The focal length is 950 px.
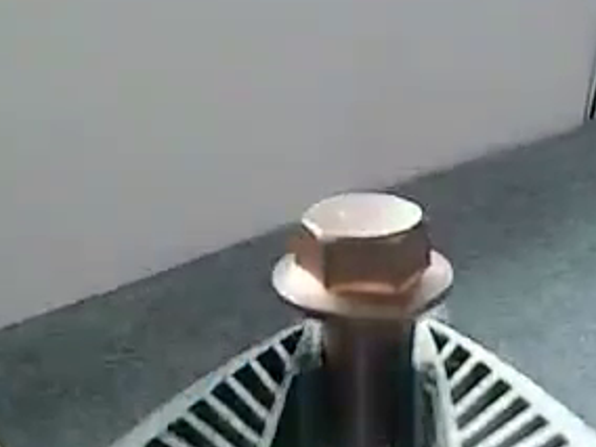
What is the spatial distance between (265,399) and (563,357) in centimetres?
35.7

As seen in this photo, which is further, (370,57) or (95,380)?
(370,57)

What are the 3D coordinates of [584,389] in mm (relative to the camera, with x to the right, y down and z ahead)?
(130, 76, 428)

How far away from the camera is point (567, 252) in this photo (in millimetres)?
525

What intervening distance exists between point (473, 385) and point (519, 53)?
55.9 centimetres

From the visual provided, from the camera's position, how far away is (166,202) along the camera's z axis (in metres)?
0.523

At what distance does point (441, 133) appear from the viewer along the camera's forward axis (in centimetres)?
62.7

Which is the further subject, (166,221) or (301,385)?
(166,221)

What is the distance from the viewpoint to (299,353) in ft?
0.406

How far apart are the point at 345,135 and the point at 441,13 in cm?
9.8

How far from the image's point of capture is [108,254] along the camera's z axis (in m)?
0.513

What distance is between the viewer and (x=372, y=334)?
4.76 inches

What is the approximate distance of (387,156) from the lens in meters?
0.605

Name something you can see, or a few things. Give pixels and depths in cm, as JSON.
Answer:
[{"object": "copper hex-head bolt", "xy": [359, 248], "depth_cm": 12.1}]

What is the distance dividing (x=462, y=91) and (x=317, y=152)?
11.8 centimetres

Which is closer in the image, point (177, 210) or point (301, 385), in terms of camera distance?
point (301, 385)

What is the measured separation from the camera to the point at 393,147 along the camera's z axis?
1.982 feet

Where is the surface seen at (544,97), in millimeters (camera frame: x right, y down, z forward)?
(178, -91, 675)
